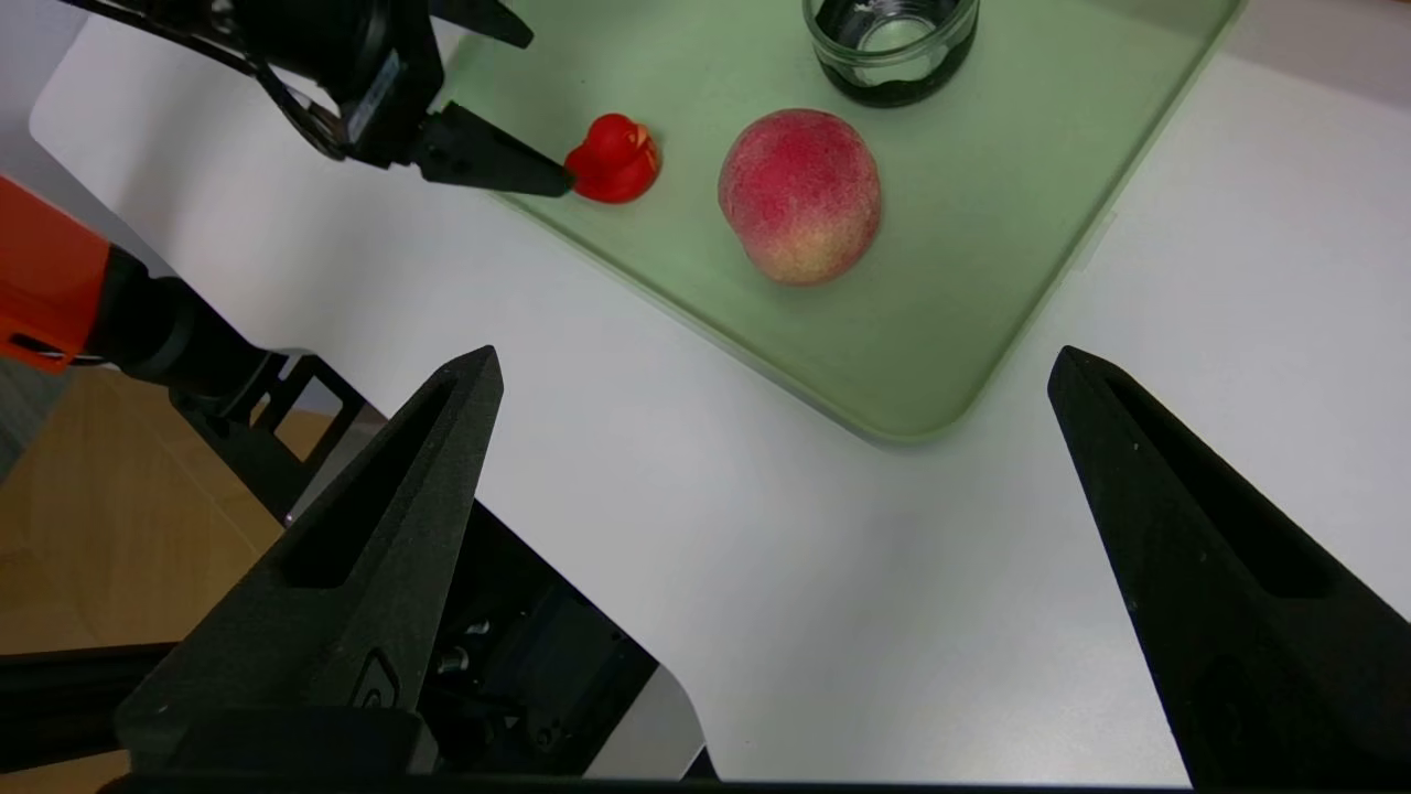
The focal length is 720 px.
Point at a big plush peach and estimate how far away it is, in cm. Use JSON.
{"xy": [800, 191], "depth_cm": 28.9}
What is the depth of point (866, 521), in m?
0.319
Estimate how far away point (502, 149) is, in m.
0.300
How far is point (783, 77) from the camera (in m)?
0.380
